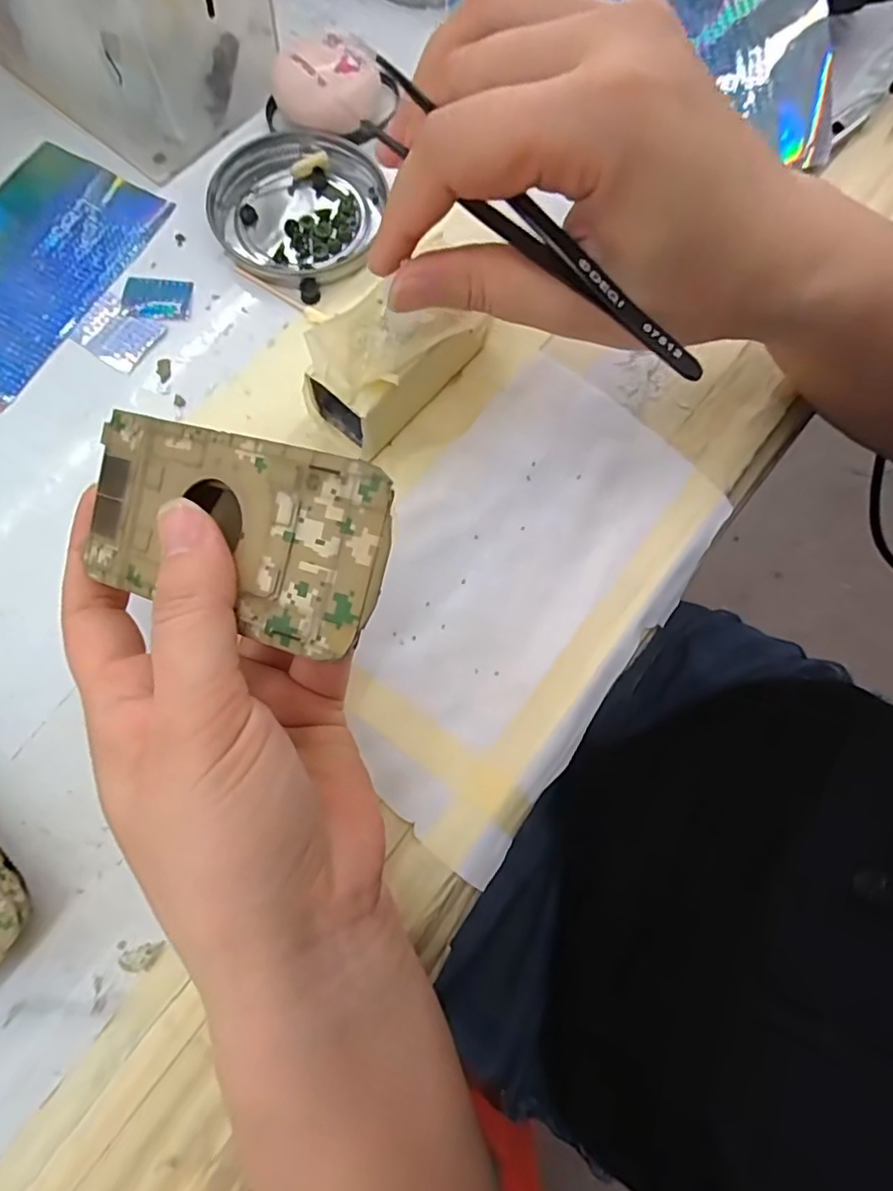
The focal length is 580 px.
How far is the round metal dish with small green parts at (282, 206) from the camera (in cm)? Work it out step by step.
Edge pixels: (205, 206), (385, 206)
Physical span: about 8.2 cm
Span in the image = 385 - 205 = 180 px
Distance from the camera = focal length * physical span / span in the image = 580 * 8.2 / 180 = 26.4 cm
